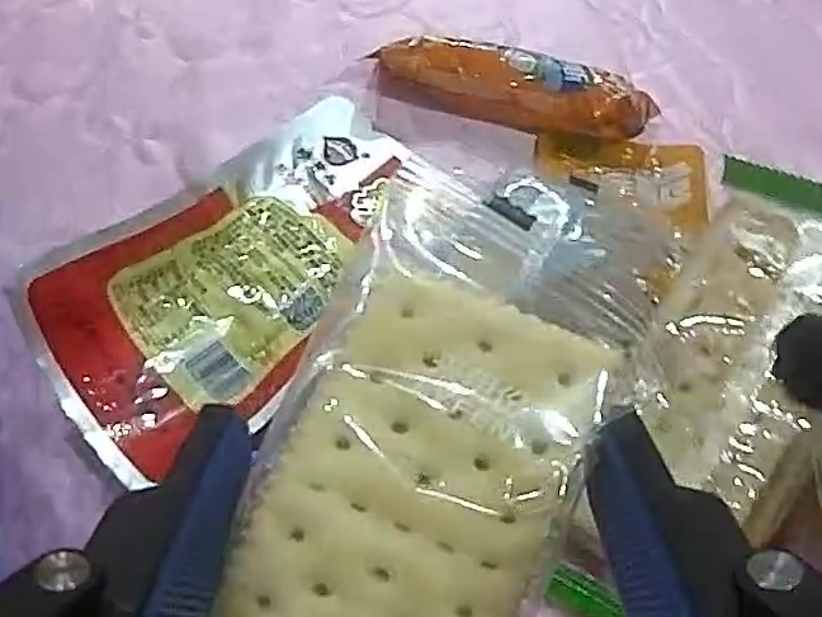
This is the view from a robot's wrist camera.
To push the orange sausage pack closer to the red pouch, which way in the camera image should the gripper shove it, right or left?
left
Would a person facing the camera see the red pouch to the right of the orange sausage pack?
yes
